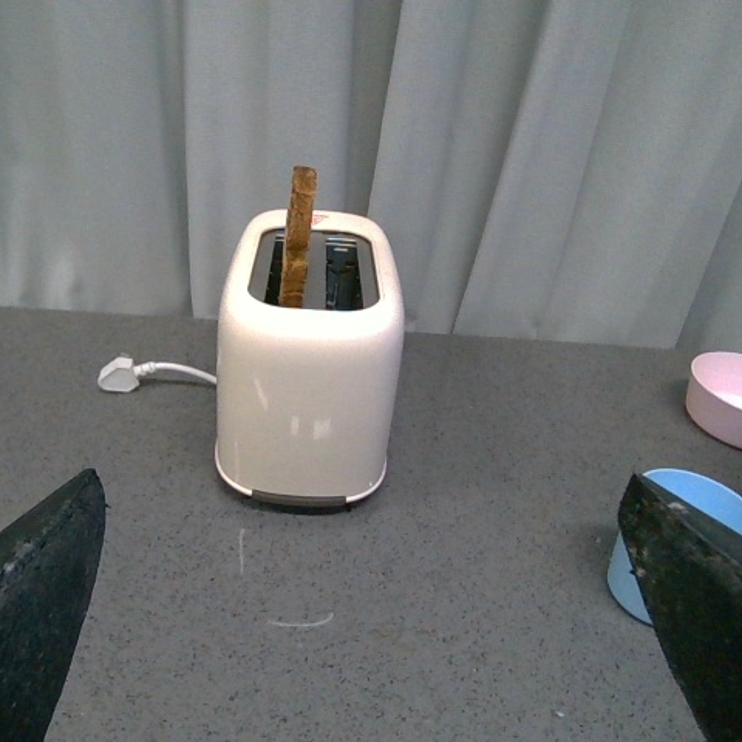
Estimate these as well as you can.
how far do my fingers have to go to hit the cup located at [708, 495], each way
right by 26.0 cm, down by 20.1 cm, forward by 23.2 cm
